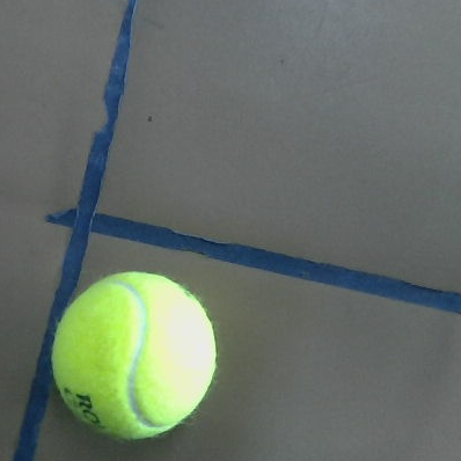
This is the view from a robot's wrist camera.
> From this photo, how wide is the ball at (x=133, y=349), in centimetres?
6.6 centimetres.
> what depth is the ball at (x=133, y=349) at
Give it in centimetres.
20.4 centimetres.
